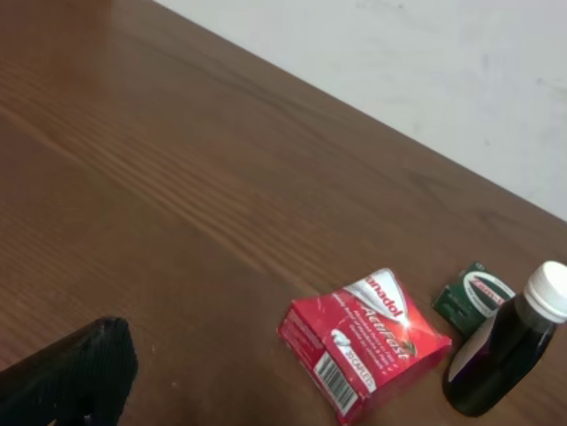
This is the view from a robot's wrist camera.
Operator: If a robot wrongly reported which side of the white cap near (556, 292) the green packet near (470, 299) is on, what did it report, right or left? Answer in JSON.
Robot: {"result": "right"}
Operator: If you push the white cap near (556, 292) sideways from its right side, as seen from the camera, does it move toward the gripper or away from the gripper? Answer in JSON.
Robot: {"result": "toward the gripper"}
